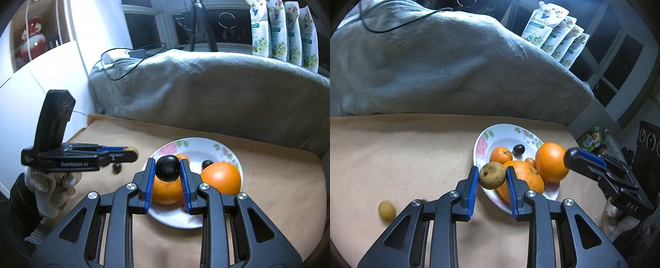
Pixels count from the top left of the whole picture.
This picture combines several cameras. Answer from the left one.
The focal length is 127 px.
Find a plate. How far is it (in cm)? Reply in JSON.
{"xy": [206, 144], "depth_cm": 24.8}
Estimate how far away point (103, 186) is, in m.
0.241
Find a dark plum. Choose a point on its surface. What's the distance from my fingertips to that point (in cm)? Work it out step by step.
Where the fingertips would meet: at (167, 165), depth ~ 12.9 cm
Dark plum: at (167, 168), depth ~ 11.8 cm
Ahead = object depth - fingertip depth = 11.8 - 12.9 = -1.1 cm
Right of the fingertips ~ 0.0 cm
Down from the fingertips ~ 0.0 cm
Total distance = sqrt(ahead**2 + right**2 + down**2) = sqrt((-1.1)**2 + 0.0**2 + 0.0**2) = 1.1 cm
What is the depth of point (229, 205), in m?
0.061
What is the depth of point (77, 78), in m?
0.395
